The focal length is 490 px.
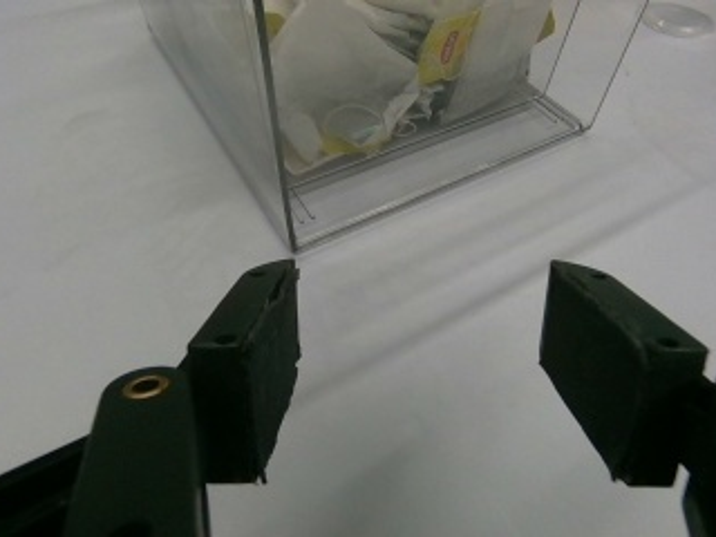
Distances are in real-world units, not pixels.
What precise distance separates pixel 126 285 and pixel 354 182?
0.097 m

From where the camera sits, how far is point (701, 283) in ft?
0.578

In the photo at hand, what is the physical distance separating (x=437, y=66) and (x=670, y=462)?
0.525 feet

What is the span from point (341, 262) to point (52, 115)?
0.163 m

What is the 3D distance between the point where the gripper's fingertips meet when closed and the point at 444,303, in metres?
0.059

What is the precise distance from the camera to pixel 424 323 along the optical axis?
0.165 meters

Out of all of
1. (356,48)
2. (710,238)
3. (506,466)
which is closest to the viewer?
(506,466)

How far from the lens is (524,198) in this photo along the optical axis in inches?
7.98

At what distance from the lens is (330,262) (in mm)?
180

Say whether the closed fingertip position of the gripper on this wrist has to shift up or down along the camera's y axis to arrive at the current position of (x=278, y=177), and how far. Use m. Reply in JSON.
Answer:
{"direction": "up", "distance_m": 0.036}

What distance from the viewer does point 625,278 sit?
0.178m

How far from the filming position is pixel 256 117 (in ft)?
0.485

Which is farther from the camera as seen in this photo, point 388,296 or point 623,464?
point 388,296

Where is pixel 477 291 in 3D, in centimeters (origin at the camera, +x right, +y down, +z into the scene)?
(4.3, 0.8, 17.3)

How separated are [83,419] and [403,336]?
99 millimetres

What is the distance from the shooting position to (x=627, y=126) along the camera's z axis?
0.768 ft

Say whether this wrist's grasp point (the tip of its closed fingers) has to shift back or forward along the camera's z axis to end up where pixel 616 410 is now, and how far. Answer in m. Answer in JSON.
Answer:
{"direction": "back", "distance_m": 0.040}

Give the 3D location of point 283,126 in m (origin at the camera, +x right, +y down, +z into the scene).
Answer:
(-0.026, -0.050, 0.173)

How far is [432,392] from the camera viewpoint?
15.0cm

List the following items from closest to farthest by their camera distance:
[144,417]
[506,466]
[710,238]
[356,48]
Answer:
1. [144,417]
2. [506,466]
3. [356,48]
4. [710,238]

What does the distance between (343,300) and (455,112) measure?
0.340ft

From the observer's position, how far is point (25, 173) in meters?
0.207

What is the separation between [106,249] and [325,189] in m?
0.087

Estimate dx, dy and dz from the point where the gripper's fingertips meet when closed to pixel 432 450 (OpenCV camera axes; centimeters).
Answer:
(0.8, 4.5, 2.6)

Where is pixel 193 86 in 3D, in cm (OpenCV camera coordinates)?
(-7.6, -8.4, 22.7)

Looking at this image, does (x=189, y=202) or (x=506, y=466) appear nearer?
(x=506, y=466)

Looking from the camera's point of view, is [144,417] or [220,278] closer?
[144,417]
